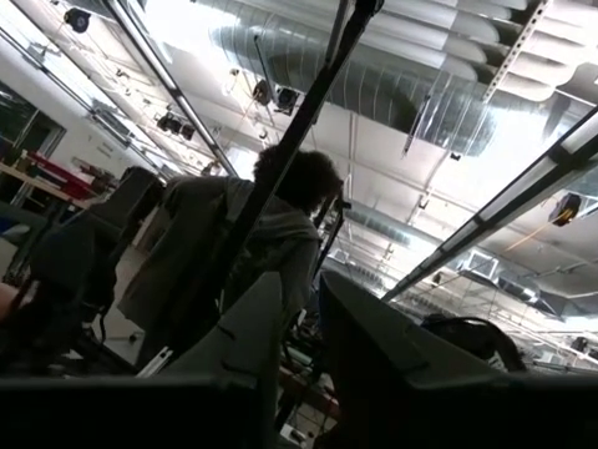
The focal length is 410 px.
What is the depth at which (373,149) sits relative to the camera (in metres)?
3.95

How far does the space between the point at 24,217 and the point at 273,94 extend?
237.0 centimetres

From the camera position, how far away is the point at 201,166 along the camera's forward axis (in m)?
5.26

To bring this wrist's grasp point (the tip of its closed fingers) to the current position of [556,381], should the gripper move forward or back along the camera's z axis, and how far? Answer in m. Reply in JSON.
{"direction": "back", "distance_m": 0.071}

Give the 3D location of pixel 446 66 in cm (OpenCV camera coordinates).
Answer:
(80.8, -86.8, 227.3)

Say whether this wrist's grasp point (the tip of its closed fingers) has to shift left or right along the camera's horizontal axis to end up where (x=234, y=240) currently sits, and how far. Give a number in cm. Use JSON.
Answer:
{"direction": "left", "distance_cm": 12.8}

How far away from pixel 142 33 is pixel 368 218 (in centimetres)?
317.3

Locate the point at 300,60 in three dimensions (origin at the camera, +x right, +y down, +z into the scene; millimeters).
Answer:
(9, -1111, 2732)

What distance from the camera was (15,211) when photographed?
10.089ft

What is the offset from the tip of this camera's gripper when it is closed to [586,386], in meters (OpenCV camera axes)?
(0.023, -0.003, -0.073)

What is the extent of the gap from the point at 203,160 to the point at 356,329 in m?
5.39

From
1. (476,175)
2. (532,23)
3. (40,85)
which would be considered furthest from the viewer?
(40,85)

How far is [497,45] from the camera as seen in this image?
2010mm

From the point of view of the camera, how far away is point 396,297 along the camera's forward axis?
5277 millimetres

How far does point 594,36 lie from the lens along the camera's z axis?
5.722ft

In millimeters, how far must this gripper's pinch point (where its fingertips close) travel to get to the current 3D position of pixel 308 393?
1857

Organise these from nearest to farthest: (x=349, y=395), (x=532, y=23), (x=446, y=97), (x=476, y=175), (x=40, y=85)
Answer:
1. (x=349, y=395)
2. (x=532, y=23)
3. (x=446, y=97)
4. (x=476, y=175)
5. (x=40, y=85)

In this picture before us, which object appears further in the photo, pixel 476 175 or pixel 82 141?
pixel 82 141

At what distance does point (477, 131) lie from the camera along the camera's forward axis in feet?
8.43

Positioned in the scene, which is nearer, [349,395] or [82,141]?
[349,395]

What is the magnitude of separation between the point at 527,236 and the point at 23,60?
226.60 inches

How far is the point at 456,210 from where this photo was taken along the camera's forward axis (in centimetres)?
423.2

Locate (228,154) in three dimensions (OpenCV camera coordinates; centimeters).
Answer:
(-89.7, -89.0, 505.0)

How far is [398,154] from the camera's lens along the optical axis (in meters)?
3.85

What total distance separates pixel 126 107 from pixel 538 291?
5428mm

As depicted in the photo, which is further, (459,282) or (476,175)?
(459,282)

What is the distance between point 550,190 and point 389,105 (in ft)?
3.50
